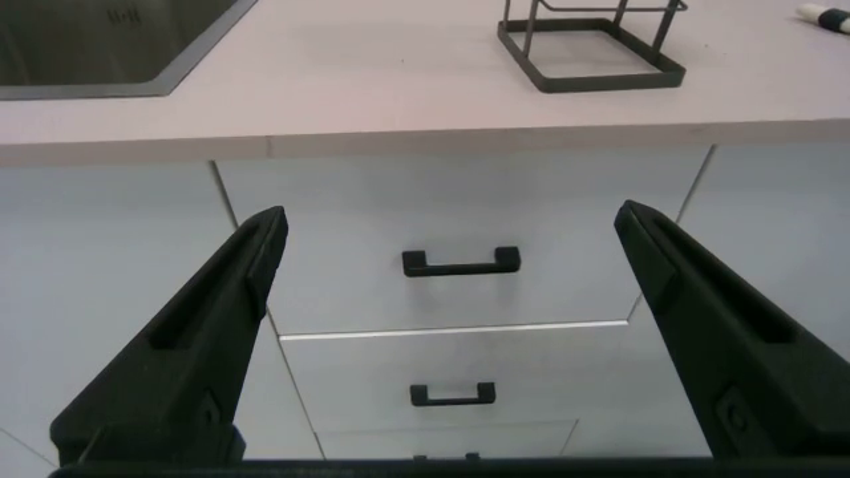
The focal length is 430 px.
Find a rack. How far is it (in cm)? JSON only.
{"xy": [666, 79], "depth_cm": 31.5}
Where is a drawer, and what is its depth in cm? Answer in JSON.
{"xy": [453, 207], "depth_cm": 33.2}
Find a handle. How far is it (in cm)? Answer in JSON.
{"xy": [506, 254], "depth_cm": 36.3}
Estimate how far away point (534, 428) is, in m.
0.62
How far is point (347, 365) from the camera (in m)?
0.48
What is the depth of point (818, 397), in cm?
6.7
